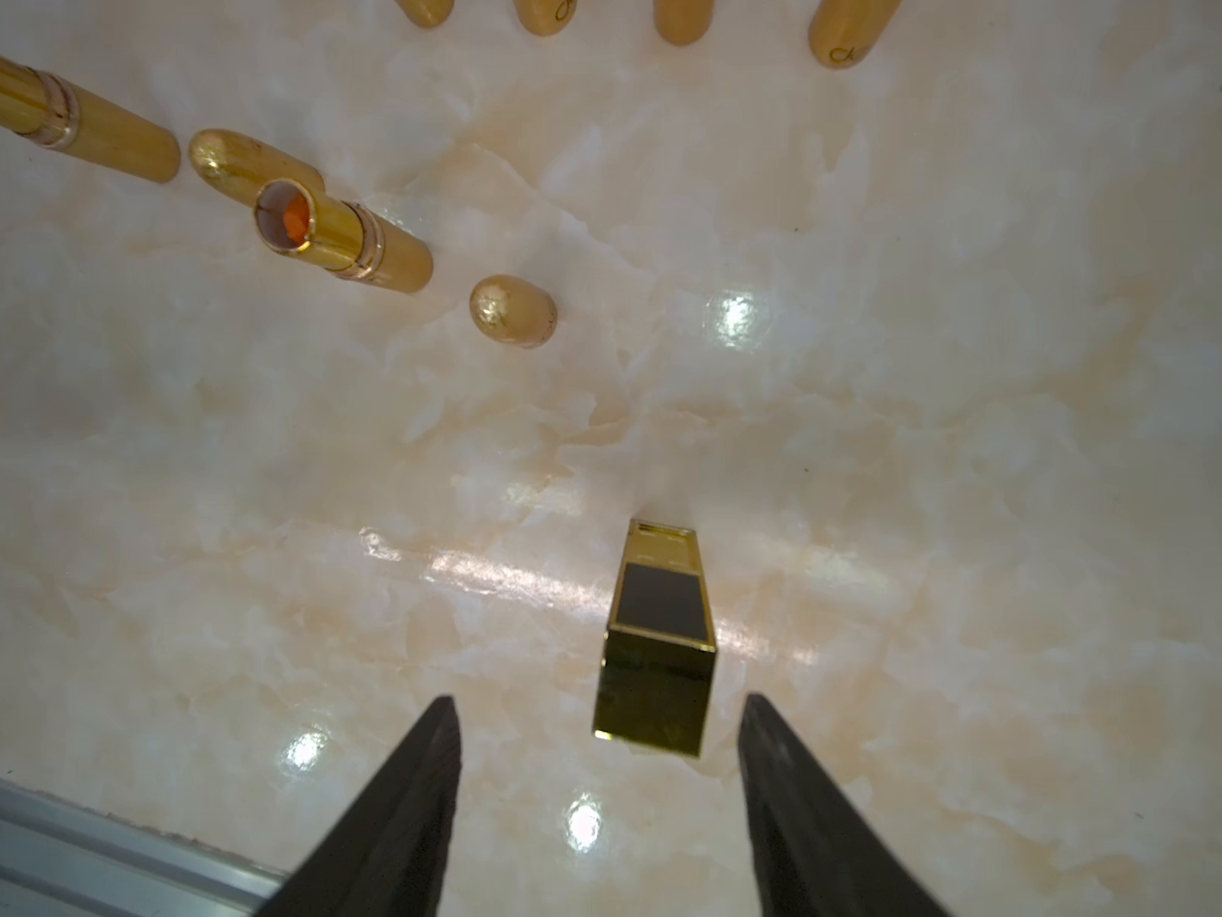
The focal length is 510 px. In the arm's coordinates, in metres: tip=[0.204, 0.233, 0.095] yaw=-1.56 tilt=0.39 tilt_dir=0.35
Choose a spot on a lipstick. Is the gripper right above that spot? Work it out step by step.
Lipstick: pixel (654, 644)
Going straight down, the gripper lands at: (608, 701)
Gap right in the image: about 0.009 m
Gap up in the image: about 0.012 m
Image right, in the arm's axes = (cos(yaw), sin(yaw)) = (cos(-1.56), sin(-1.56)) = (0.011, -1.000)
Image up, in the arm's axes = (-sin(yaw), cos(yaw)) = (1.000, 0.011)
Move = gap right * image right + gap up * image up = 0.009 * (0.011, -1.000) + 0.012 * (1.000, 0.011) = (0.012, -0.009) m
New position = tip + move = (0.204, 0.233) + (0.012, -0.009) = (0.216, 0.224) m
Length of the move = sqrt(0.012^2 + (-0.009)^2) = 0.015 m
Lined up (within 0.02 m)? 0.015 < 0.02, so yes
